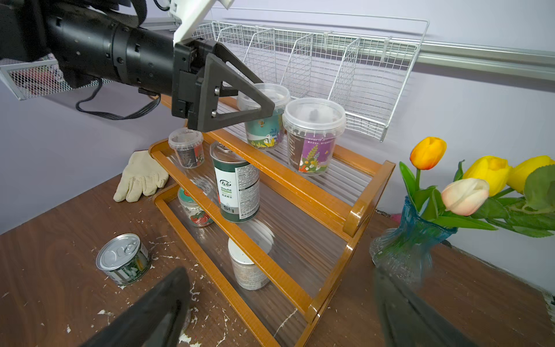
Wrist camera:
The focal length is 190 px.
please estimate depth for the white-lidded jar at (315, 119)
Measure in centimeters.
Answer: 19.9 centimeters from the camera.
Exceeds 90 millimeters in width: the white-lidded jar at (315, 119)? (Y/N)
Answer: N.
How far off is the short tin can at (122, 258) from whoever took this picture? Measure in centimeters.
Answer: Estimated at 38.7 centimeters.
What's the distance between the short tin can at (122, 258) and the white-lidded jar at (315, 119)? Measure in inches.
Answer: ~17.7 inches
